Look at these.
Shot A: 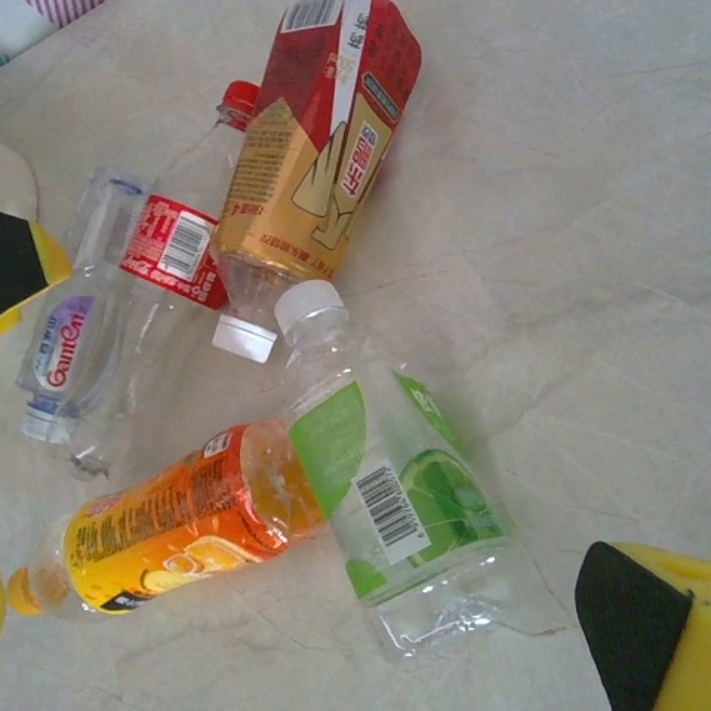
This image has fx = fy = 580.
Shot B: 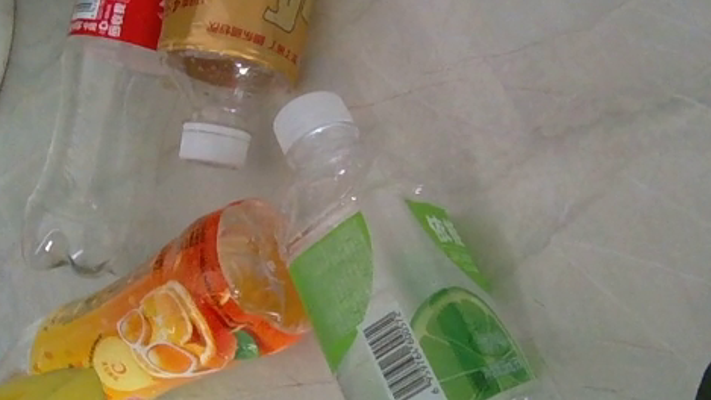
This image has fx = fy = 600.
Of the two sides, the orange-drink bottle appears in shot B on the left.
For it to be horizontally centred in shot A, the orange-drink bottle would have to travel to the right.
